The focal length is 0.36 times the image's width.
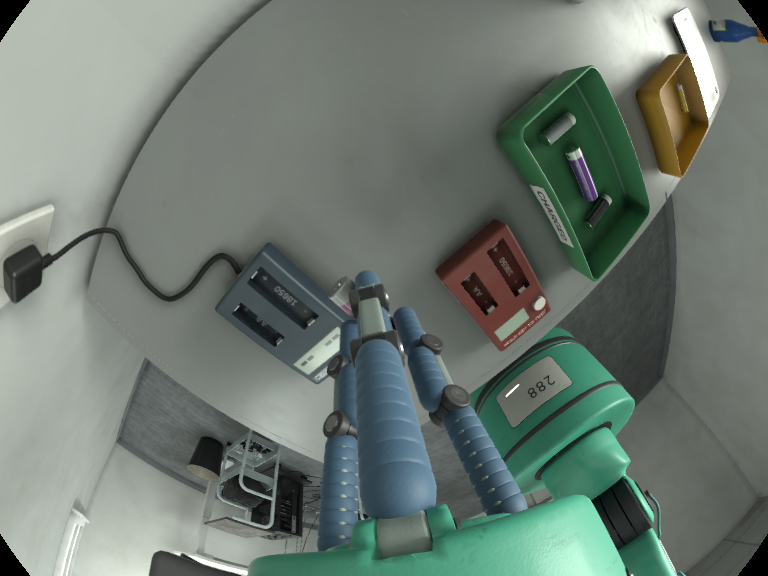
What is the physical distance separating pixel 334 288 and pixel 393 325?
0.159 ft

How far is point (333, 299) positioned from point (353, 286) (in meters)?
0.015

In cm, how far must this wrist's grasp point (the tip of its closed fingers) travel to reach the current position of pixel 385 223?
10.1

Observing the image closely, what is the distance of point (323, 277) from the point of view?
0.837 ft

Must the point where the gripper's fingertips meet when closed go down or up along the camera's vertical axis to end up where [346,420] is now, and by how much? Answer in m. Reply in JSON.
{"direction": "down", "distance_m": 0.041}

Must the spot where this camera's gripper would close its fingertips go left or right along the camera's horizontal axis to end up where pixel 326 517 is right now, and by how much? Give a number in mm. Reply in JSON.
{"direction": "left", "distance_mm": 17}

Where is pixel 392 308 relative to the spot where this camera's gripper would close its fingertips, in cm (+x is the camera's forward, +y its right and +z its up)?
(10.5, 1.4, -0.1)

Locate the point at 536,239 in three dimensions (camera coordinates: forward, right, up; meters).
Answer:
(0.267, 0.167, 0.053)

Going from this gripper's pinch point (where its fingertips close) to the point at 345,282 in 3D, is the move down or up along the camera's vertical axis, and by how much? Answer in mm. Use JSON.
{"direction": "up", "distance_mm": 23}

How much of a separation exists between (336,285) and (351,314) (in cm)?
2.1

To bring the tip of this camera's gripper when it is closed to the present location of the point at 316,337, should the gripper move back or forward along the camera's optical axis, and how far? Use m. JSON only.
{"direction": "forward", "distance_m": 0.073}

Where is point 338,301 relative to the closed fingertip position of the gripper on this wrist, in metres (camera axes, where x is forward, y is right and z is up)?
(-0.003, -0.024, 0.011)

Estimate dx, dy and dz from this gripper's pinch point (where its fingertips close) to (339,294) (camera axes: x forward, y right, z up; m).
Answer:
(-0.006, -0.023, 0.016)

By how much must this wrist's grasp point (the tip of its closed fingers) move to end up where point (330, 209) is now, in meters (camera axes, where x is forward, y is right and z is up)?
(0.053, -0.041, 0.088)

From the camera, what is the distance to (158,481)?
159.6 cm

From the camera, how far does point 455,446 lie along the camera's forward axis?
10.2 cm

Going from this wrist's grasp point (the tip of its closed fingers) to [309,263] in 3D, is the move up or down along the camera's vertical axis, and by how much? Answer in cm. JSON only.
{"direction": "up", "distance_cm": 4.3}

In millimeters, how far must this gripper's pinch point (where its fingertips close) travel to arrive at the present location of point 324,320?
83

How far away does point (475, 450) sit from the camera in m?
0.093

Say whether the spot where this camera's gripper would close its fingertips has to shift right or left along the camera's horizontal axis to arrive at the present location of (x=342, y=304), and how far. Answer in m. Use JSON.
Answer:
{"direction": "left", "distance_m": 0.021}
